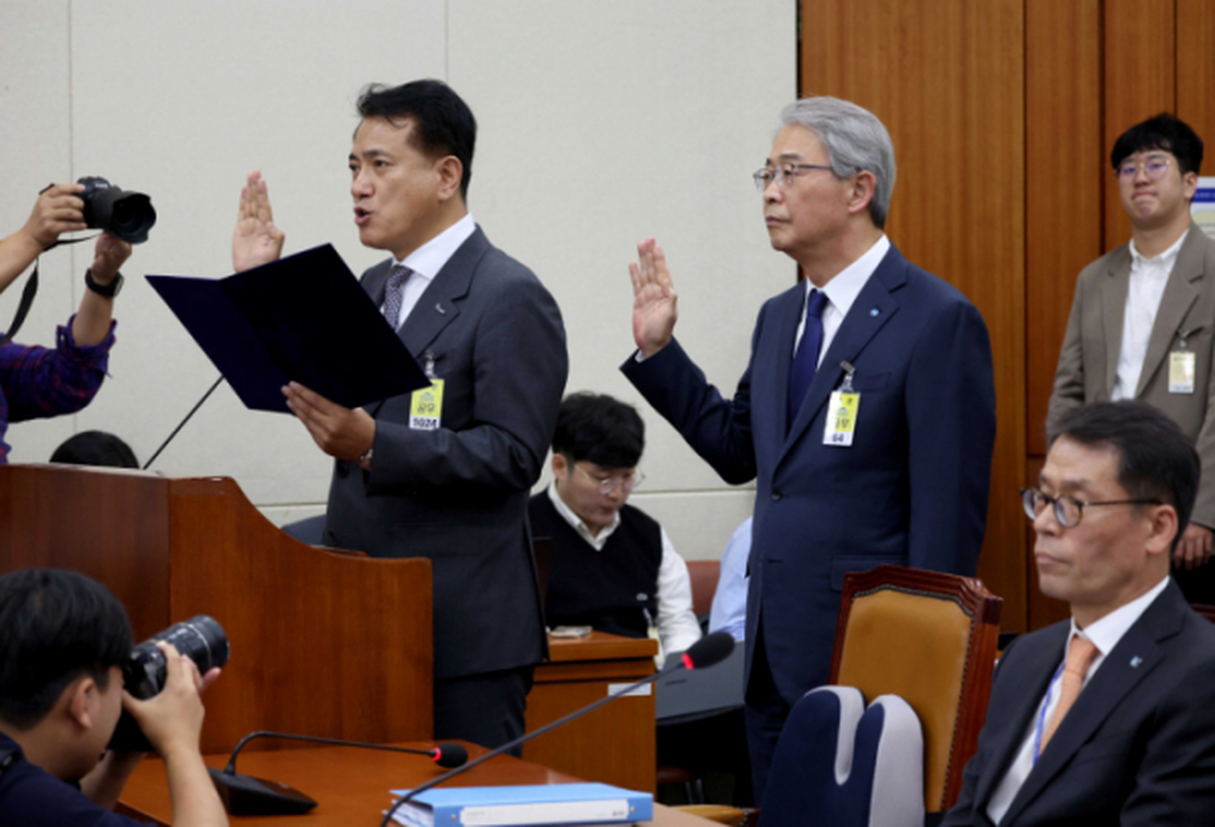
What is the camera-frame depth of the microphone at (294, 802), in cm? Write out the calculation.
Edges: (226, 764), (464, 762)
Real size across the line of sight ~ 29.6 cm
Apparent size = sqrt((464 - 226)**2 + (764 - 762)**2) = 238 px
Focal length ~ 3540 px
Distance = focal length * real size / apparent size = 3540 * 29.6 / 238 = 440.3 cm
